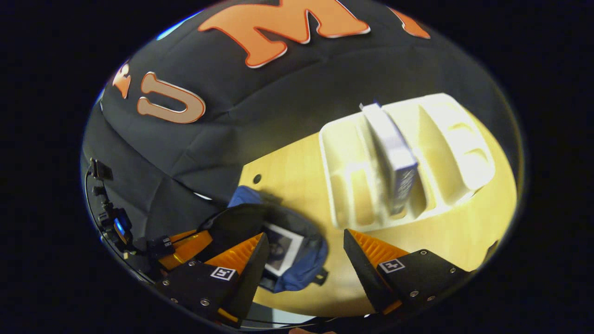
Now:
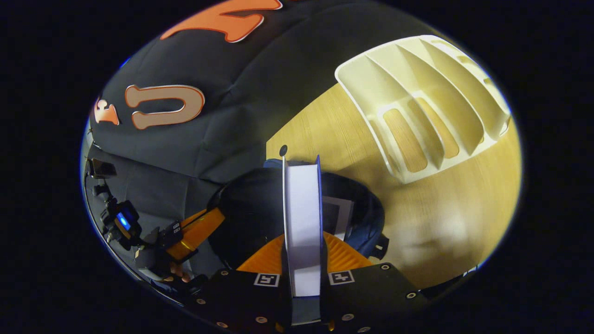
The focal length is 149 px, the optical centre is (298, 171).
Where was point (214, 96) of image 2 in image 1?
[213, 112]
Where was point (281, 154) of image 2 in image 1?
[254, 181]
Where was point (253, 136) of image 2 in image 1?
[234, 157]
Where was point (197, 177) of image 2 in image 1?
[171, 177]
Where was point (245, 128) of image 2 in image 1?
[229, 148]
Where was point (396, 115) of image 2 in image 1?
[361, 176]
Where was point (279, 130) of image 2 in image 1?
[259, 158]
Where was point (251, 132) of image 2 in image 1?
[233, 153]
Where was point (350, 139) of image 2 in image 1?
[316, 186]
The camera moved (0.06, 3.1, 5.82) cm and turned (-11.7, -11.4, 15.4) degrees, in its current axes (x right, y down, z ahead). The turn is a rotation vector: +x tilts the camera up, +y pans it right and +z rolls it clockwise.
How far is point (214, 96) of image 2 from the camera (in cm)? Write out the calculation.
Match in image 1: (213, 112)
Lens distortion: too large to triangulate
Depth: about 37.6 cm
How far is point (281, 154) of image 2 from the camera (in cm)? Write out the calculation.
Match in image 1: (254, 181)
Lens distortion: small
Without the rotation = (254, 181) rotated by (11.7, 11.4, -15.4) degrees = (285, 158)
Shift in x = 285 - 281 = 4 px, too small to triangulate
Depth: about 64.9 cm
